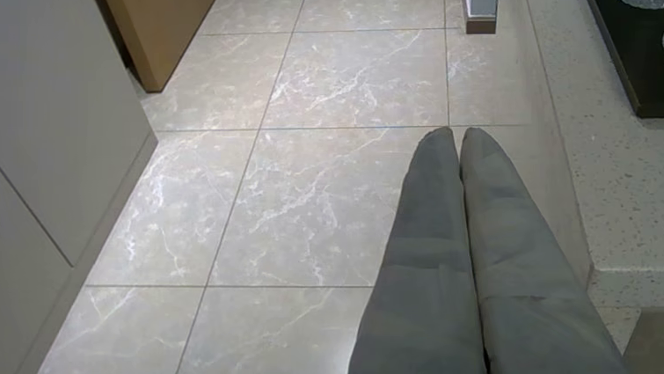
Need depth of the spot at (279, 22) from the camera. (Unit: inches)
roughly 98.5 inches

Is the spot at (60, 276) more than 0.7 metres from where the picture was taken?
yes

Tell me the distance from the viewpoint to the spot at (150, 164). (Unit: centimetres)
roughly 185.1 centimetres

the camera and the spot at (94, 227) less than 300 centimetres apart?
yes

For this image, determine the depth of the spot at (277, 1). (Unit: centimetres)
roughly 265.6 centimetres

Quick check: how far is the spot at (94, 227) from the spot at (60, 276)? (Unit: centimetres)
roughly 17.5 centimetres

